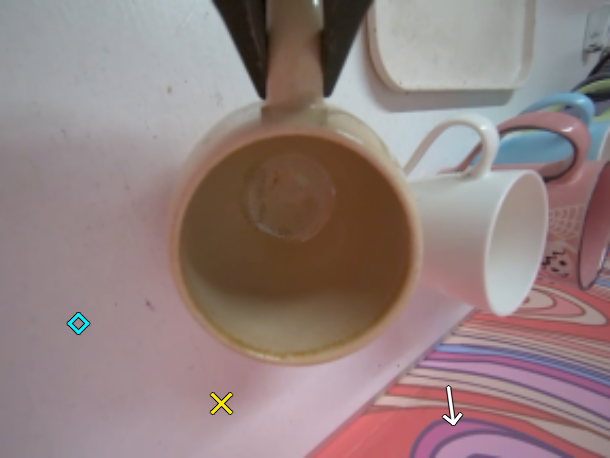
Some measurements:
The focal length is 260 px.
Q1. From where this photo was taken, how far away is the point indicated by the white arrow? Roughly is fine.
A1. 272 mm

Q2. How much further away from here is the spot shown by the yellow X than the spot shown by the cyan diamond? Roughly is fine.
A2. 49 mm

